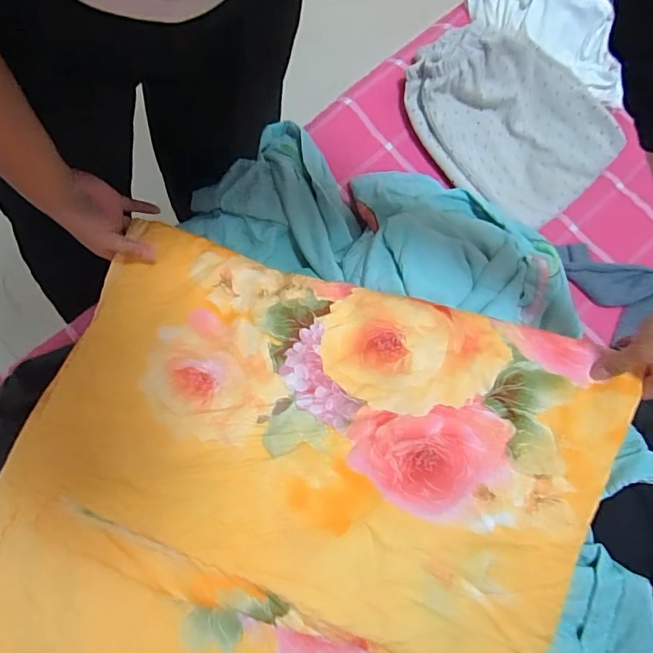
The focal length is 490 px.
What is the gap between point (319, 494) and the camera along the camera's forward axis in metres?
0.485

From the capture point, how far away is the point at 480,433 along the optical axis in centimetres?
49.2

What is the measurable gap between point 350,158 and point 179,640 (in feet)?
2.178

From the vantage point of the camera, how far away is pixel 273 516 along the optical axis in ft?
1.530

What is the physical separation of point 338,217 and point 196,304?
23.3cm

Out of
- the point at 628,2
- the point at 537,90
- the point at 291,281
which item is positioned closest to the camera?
the point at 628,2

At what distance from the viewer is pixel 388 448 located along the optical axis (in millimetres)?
502

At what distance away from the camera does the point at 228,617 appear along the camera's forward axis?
470mm

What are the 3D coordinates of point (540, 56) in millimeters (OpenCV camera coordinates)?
(301, -381, 731)

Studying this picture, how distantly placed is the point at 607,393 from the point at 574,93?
1.580ft

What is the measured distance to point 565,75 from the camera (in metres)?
0.743

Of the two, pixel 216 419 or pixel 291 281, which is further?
pixel 291 281

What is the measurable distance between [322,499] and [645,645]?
38.5 cm

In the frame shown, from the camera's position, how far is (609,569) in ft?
1.678

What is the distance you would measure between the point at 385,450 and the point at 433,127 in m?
0.492

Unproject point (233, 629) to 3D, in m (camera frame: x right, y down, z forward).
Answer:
(-0.094, 0.303, 0.467)

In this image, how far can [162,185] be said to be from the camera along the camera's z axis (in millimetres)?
873

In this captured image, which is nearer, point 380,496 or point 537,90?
point 380,496

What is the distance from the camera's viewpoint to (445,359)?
1.732 feet

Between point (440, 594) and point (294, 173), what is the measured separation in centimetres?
54.4

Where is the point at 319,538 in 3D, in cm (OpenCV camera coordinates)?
(-0.8, 20.9, 46.9)

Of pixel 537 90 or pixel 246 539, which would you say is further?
pixel 537 90

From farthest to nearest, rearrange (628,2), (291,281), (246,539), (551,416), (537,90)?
1. (537,90)
2. (291,281)
3. (551,416)
4. (246,539)
5. (628,2)
